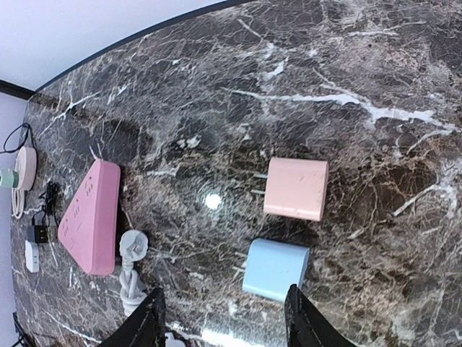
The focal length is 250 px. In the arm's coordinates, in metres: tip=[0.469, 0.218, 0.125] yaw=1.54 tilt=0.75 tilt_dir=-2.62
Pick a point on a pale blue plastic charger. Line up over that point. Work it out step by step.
Pale blue plastic charger: at (276, 264)
Spot straight below the gripper: (275, 264)
Gap right in the picture ~ 0.000 m
Gap up in the picture ~ 0.001 m
Picture right, in the arm's axes = (cos(yaw), sin(yaw)) = (cos(1.54), sin(1.54)) = (0.031, 1.000)
Picture up, in the arm's axes = (-sin(yaw), cos(yaw)) = (-1.000, 0.031)
Move = gap right * picture right + gap up * picture up = 0.000 * (0.031, 1.000) + 0.001 * (-1.000, 0.031) = (-0.001, 0.000) m
New position = tip + move = (0.469, 0.218) + (-0.001, 0.000) = (0.468, 0.218) m
Distance to move = sqrt((-0.001)**2 + 0.000**2) = 0.001 m
Lined up before the move (within 0.02 m)? 0.001 < 0.02, so yes
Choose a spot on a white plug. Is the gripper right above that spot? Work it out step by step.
White plug: at (133, 242)
Spot straight below the gripper: (275, 264)
Gap right in the picture ~ -0.153 m
Gap up in the picture ~ 0.006 m
Picture right, in the arm's axes = (cos(yaw), sin(yaw)) = (cos(1.54), sin(1.54)) = (0.031, 1.000)
Picture up, in the arm's axes = (-sin(yaw), cos(yaw)) = (-1.000, 0.031)
Move = gap right * picture right + gap up * picture up = -0.153 * (0.031, 1.000) + 0.006 * (-1.000, 0.031) = (-0.011, -0.153) m
New position = tip + move = (0.469, 0.218) + (-0.011, -0.153) = (0.458, 0.065) m
Distance to move = sqrt((-0.011)**2 + (-0.153)**2) = 0.153 m
Lined up (within 0.02 m)? 0.153 >= 0.02, so no
